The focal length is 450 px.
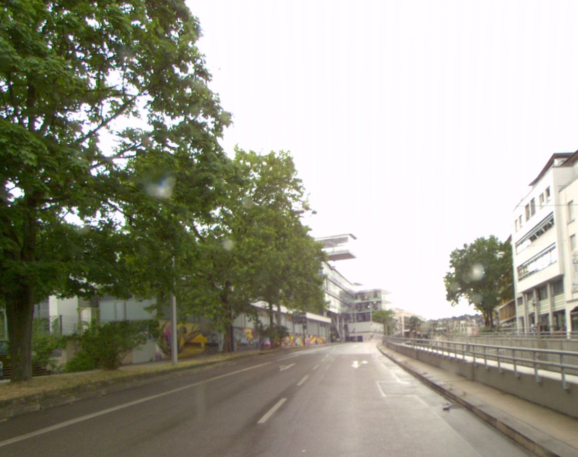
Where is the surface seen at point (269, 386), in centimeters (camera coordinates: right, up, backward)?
(-63, -522, -1440)

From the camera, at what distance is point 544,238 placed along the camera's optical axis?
4828 cm

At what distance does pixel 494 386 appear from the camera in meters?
9.10

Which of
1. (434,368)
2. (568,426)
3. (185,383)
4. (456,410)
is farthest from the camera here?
(185,383)

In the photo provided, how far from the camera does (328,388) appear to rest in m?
13.2

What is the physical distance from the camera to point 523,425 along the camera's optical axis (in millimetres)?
5960

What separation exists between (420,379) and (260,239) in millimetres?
15302

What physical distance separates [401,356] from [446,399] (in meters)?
15.7

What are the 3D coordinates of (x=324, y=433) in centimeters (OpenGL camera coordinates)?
(61, -346, -712)

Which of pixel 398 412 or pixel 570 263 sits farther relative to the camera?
pixel 570 263

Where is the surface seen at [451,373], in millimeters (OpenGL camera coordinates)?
(5315, -4588, -13417)

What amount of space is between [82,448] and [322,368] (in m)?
14.2

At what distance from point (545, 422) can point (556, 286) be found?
48.9 m

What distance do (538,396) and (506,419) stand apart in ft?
2.71

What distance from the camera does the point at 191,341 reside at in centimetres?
3811

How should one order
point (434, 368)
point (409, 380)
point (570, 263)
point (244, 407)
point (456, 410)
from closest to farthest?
1. point (456, 410)
2. point (244, 407)
3. point (409, 380)
4. point (434, 368)
5. point (570, 263)

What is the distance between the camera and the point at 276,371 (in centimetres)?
2031

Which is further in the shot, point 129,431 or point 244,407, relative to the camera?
point 244,407

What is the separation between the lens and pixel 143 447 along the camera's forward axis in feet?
23.0

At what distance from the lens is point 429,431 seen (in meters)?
6.66

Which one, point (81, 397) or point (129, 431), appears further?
point (81, 397)

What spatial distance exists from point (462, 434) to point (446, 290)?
74.9m

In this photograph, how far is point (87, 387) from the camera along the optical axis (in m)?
14.0
